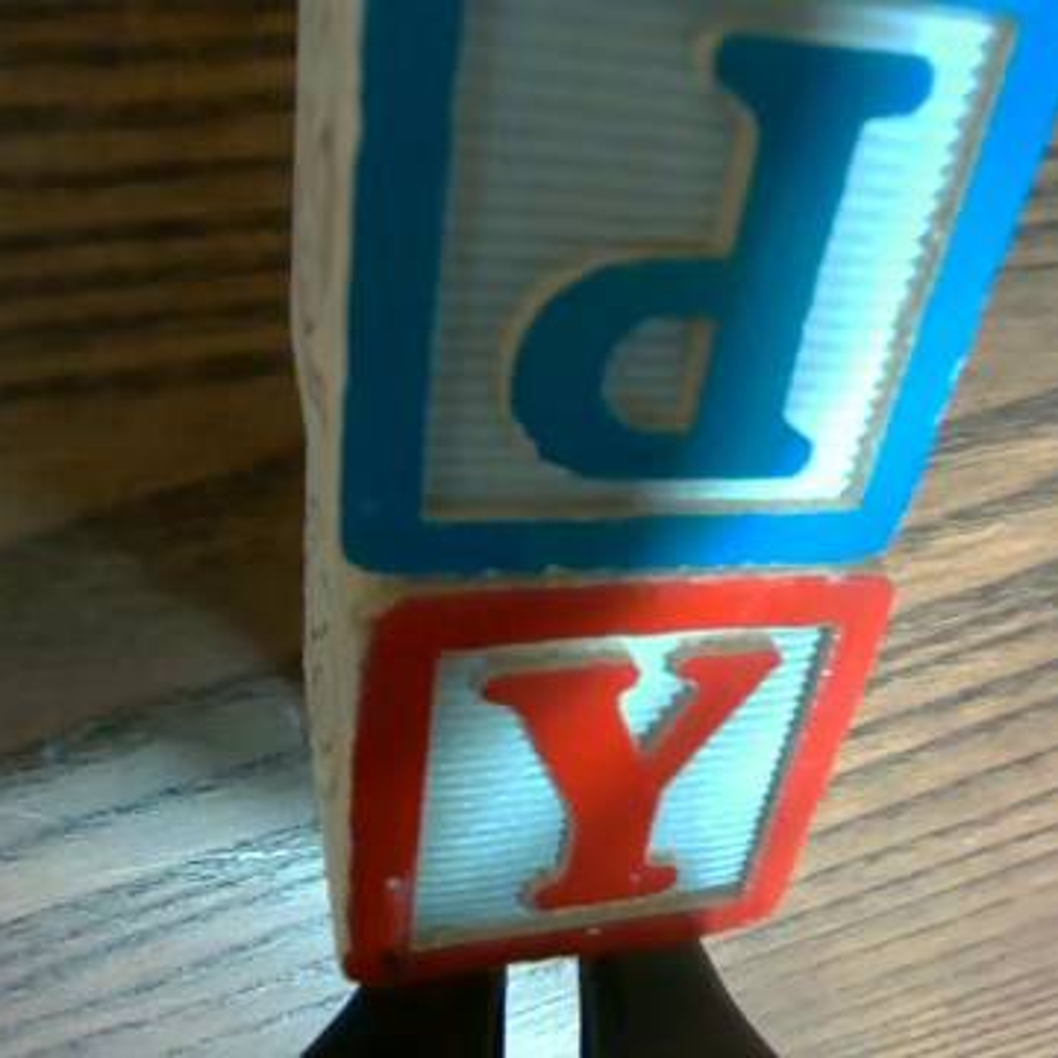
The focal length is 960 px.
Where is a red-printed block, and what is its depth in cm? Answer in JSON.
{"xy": [603, 721], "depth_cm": 5.3}
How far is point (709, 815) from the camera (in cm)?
5.9
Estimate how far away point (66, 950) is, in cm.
9.2
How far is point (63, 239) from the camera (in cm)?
6.0
